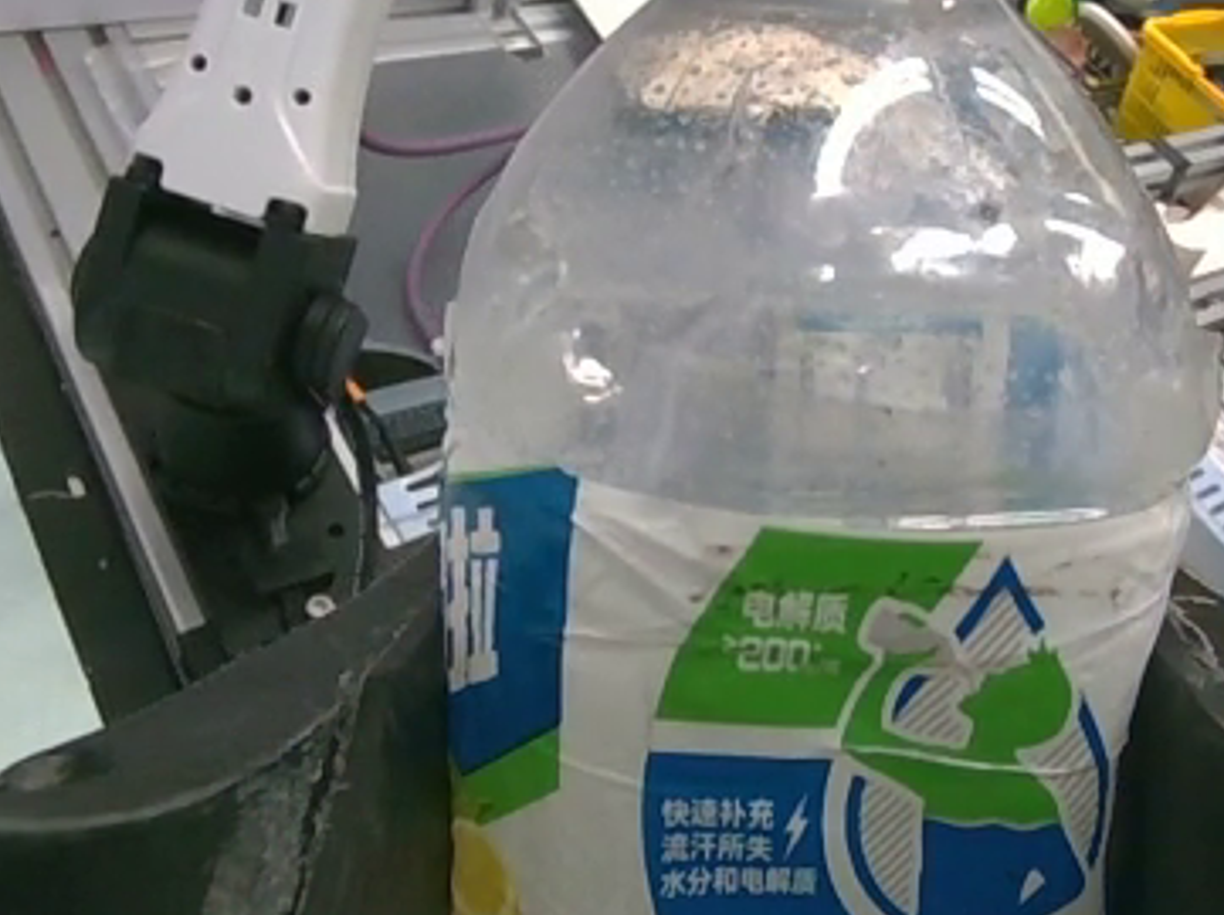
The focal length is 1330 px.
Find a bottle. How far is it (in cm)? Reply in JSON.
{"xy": [835, 364], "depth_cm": 9.2}
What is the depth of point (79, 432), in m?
0.54
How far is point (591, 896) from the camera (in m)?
0.10
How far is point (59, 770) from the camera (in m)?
0.08
